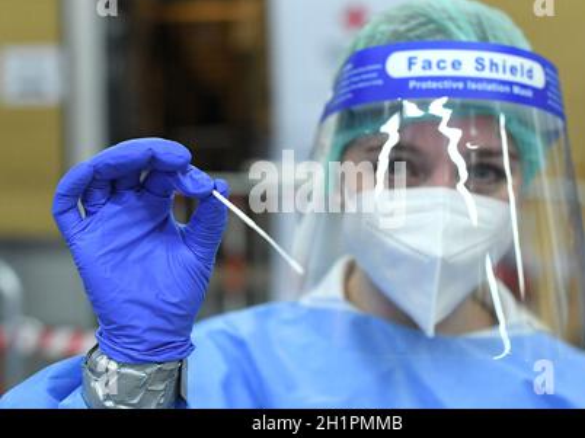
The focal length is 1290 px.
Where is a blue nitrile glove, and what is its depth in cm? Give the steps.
Position in the image: (140, 246)
Endpoints: (131, 141), (154, 360)
Size in pixels = sqrt((154 - 131)^2 + (360 - 141)^2) = 220 px
Actual size: about 15.2 cm
Depth = focal length * actual size / size in pixels = 1290 * 15.2 / 220 = 89.1 cm
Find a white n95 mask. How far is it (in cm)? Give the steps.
Position in the image: (427, 246)
Endpoints: (347, 252), (511, 240)
Size in pixels = sqrt((511 - 347)^2 + (252 - 240)^2) = 164 px
Actual size: about 13.0 cm
Depth = focal length * actual size / size in pixels = 1290 * 13.0 / 164 = 102.3 cm
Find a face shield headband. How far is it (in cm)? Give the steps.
Position in the image: (447, 76)
Endpoints: (339, 76), (558, 76)
Size in pixels = 558 - 339 = 219 px
Actual size: about 16.7 cm
Depth = focal length * actual size / size in pixels = 1290 * 16.7 / 219 = 98.4 cm
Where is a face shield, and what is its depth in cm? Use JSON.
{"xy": [451, 194], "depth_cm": 100.4}
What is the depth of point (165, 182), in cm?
88.5
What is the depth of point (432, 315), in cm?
105.3
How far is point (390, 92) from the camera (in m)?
0.99
